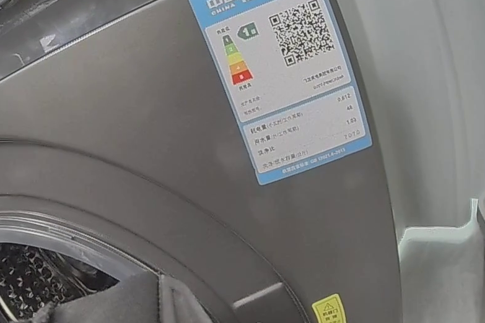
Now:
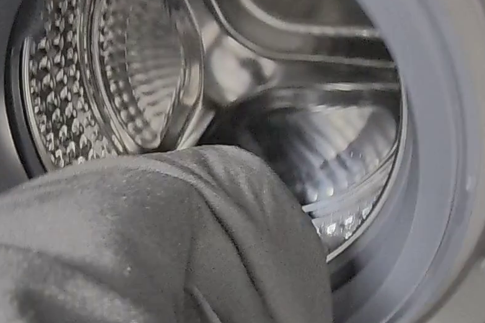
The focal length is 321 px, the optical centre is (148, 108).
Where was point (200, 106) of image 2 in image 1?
hidden
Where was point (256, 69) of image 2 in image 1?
hidden
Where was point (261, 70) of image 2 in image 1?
hidden
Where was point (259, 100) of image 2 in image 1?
hidden
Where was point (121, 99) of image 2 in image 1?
hidden
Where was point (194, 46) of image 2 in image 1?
hidden
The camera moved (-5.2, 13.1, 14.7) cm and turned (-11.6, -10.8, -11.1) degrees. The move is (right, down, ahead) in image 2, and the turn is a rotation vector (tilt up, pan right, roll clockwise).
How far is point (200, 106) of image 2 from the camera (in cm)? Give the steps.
Match in image 1: hidden, so can't triangulate
Depth ≈ 45.6 cm
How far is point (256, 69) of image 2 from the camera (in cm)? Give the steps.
Match in image 1: hidden, so can't triangulate
Depth ≈ 39.5 cm
